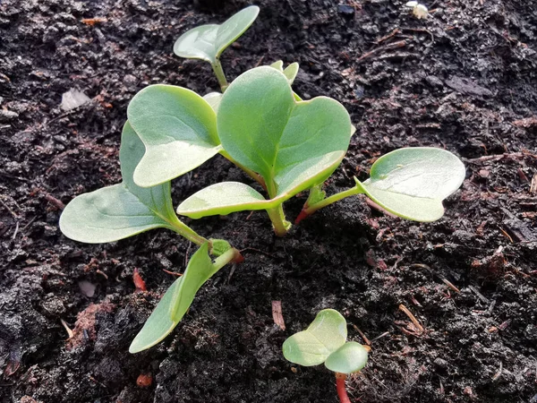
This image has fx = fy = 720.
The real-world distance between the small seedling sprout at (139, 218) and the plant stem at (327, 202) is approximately four centimetres.
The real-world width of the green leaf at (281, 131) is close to two centimetres.
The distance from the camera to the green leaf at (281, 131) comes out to twelve centimetres.
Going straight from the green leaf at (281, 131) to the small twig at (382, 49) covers six centimetres.
